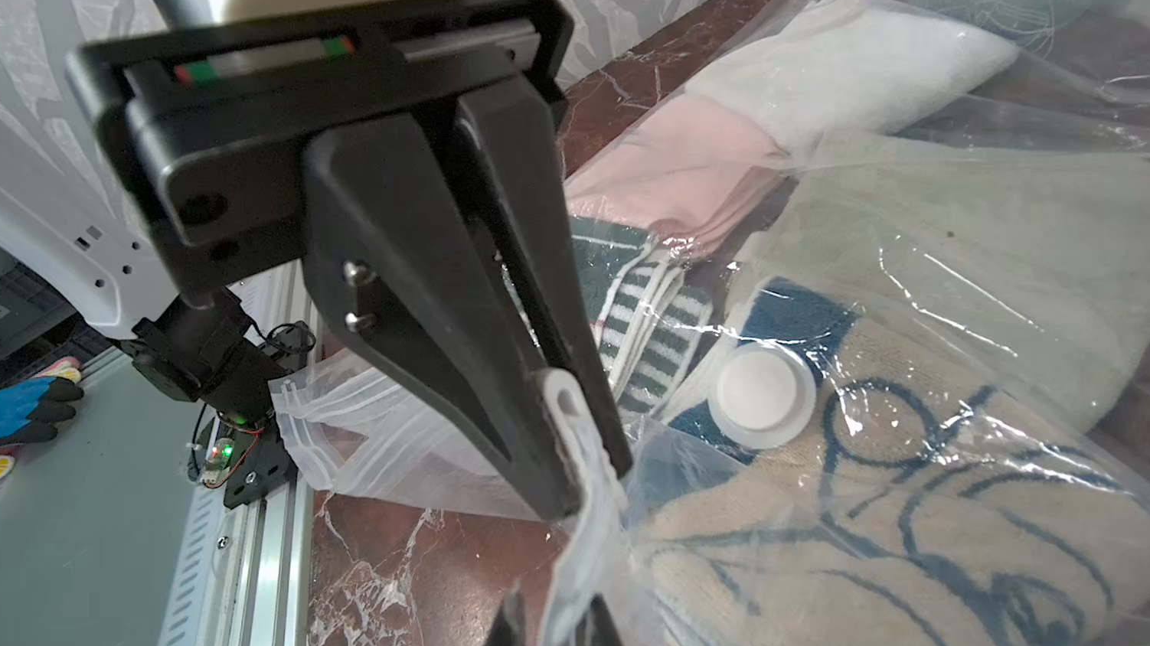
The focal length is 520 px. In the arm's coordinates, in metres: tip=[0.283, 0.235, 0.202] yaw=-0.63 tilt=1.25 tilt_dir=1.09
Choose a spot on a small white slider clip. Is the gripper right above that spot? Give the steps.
Small white slider clip: at (563, 407)
Going straight down, the gripper lands at: (553, 614)
Offset right in the picture ≈ 0.006 m
Offset up in the picture ≈ 0.034 m
Picture right, in the arm's axes = (cos(yaw), sin(yaw)) = (cos(-0.63), sin(-0.63)) = (0.808, -0.589)
Picture up, in the arm's axes = (-sin(yaw), cos(yaw)) = (0.589, 0.808)
Move = offset right × picture right + offset up × picture up = 0.006 × (0.808, -0.589) + 0.034 × (0.589, 0.808) = (0.025, 0.024) m
Target = tip + move = (0.283, 0.235) + (0.025, 0.024) = (0.308, 0.259) m
Distance to move = √(0.025² + 0.024²) = 0.035 m
Lined up (within 0.02 m)? 0.035 ≥ 0.02, so no
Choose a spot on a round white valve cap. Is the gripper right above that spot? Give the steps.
Round white valve cap: at (765, 394)
Going straight down, the gripper lands at: (553, 614)
Offset right in the picture ≈ 0.056 m
Offset up in the picture ≈ 0.129 m
Picture right, in the arm's axes = (cos(yaw), sin(yaw)) = (cos(-0.63), sin(-0.63)) = (0.808, -0.589)
Picture up, in the arm's axes = (-sin(yaw), cos(yaw)) = (0.589, 0.808)
Move = offset right × picture right + offset up × picture up = 0.056 × (0.808, -0.589) + 0.129 × (0.589, 0.808) = (0.121, 0.071) m
Target = tip + move = (0.283, 0.235) + (0.121, 0.071) = (0.404, 0.306) m
Distance to move = √(0.121² + 0.071²) = 0.140 m
Lined up (within 0.02 m)? 0.140 ≥ 0.02, so no
